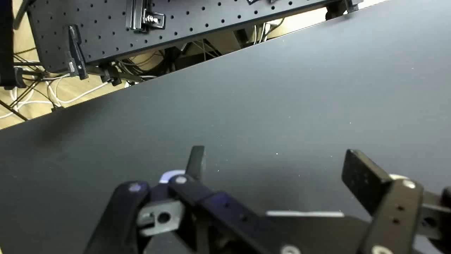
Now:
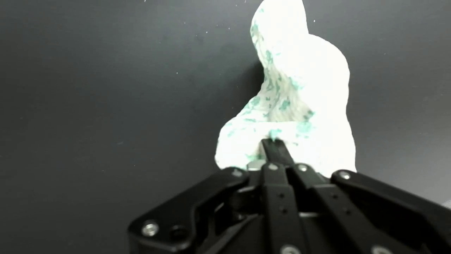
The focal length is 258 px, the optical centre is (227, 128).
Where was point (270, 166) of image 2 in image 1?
on the gripper
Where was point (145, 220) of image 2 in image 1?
on the gripper
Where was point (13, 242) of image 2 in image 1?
out of view
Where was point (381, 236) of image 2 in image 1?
on the gripper
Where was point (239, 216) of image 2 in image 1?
on the gripper
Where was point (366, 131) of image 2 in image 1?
out of view
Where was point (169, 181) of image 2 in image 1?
out of view
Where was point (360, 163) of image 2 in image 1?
out of view
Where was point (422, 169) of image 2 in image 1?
out of view
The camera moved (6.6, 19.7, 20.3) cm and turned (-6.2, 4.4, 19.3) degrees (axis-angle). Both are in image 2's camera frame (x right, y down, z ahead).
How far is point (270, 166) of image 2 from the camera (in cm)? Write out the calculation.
Match in image 1: it moves with the camera, so can't triangulate
Depth ~ 12.8 cm
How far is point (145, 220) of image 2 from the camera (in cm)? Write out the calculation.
Match in image 1: it moves with the camera, so can't triangulate
Depth ~ 8.9 cm
